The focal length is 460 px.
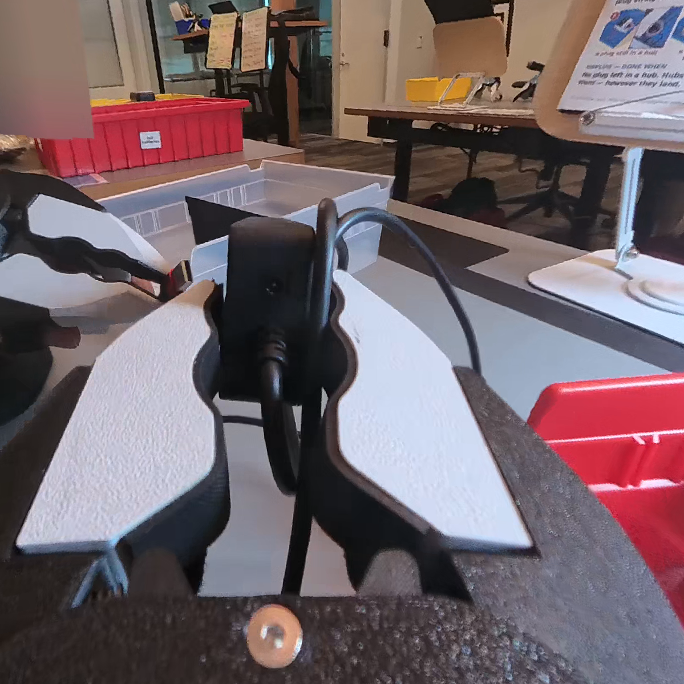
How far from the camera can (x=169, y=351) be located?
0.093 meters

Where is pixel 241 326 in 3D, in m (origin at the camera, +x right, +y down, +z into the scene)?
(-0.026, -0.004, 0.109)

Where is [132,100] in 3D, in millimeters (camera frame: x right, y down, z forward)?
(-520, -599, 1026)

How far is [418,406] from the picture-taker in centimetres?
8.8

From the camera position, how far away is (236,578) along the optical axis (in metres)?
0.227

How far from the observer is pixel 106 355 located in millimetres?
90

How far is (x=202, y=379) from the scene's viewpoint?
0.092 metres

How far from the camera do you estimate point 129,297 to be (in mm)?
218

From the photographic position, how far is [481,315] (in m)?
0.458

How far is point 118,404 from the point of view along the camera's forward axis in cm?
8.0

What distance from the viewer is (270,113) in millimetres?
3639

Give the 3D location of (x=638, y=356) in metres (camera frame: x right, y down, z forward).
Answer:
(0.227, 0.008, 0.406)
